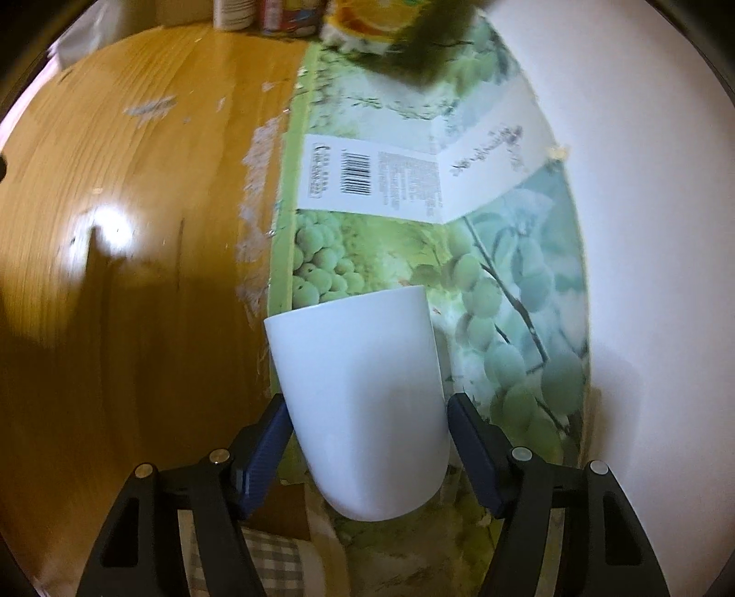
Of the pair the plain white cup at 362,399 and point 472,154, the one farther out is point 472,154.
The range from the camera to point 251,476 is 3 in.
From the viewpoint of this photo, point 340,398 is 3 in away.
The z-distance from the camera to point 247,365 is 5 in.
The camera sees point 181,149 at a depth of 5 in.
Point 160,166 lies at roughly 5 in from the camera.
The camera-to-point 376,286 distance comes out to 6 in.
